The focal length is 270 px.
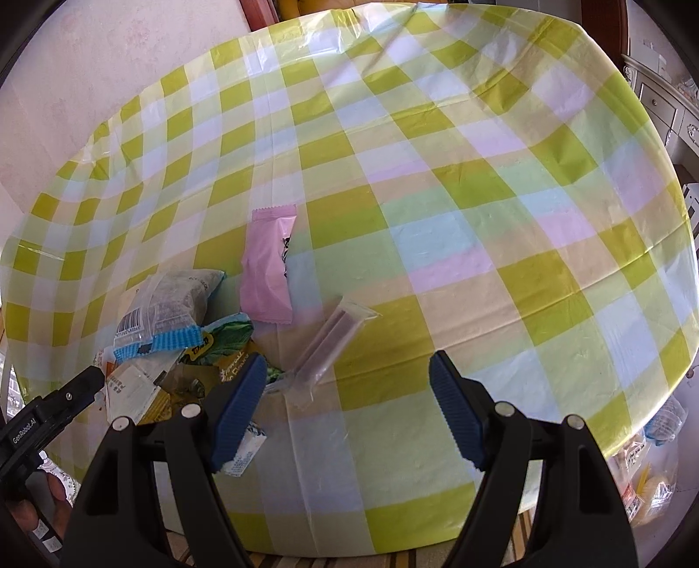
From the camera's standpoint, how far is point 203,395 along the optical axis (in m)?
0.15

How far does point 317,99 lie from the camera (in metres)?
0.31

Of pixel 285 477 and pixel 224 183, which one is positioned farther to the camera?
pixel 224 183

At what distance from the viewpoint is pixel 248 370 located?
97 mm

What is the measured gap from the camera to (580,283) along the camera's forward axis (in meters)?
0.13

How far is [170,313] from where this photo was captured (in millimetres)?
125

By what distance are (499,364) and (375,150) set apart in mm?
220

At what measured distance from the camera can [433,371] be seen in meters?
0.11

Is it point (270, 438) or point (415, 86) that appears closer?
point (270, 438)

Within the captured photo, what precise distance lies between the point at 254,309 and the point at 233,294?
37 millimetres

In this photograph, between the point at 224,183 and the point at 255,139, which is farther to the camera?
the point at 255,139

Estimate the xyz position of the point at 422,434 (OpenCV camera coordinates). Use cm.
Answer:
(3.7, 7.4, 11.7)

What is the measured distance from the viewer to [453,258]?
6.48 inches

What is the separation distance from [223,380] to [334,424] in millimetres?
62

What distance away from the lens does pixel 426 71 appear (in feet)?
0.87

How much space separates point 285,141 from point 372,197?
168 millimetres

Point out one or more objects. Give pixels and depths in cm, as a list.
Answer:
- yellow-green checked plastic cloth (481, 197): 18.6 cm
- pink packet (269, 267): 16.4 cm
- grey packet (171, 306): 12.7 cm
- purple bar (326, 345): 14.5 cm

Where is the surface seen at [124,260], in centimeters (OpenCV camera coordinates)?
(-29.5, -3.6, 26.3)
